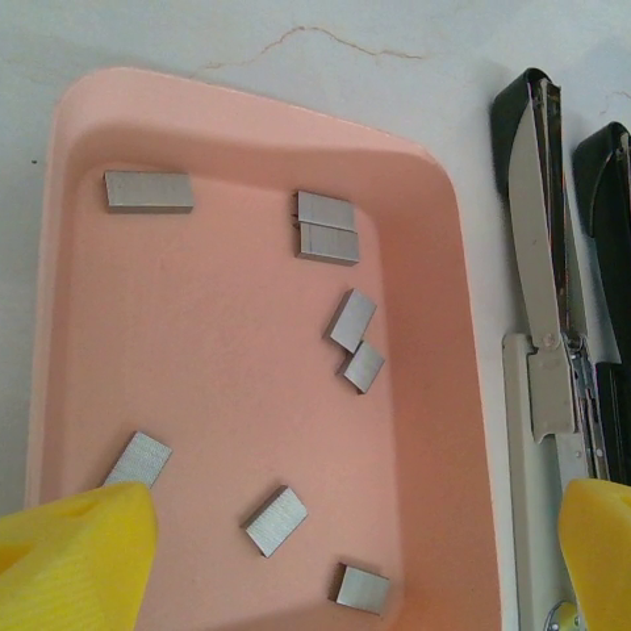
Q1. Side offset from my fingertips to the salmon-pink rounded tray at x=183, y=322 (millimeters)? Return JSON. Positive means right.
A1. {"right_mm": -57}

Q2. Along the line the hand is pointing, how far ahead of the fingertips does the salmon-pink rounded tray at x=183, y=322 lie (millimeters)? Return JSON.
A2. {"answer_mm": 83}

